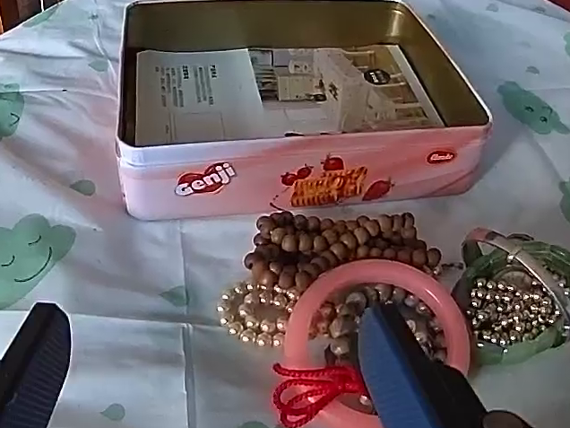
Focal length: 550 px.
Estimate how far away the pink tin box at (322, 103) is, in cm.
32.1
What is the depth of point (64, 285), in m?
0.23
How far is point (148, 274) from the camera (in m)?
0.25
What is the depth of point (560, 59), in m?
0.39
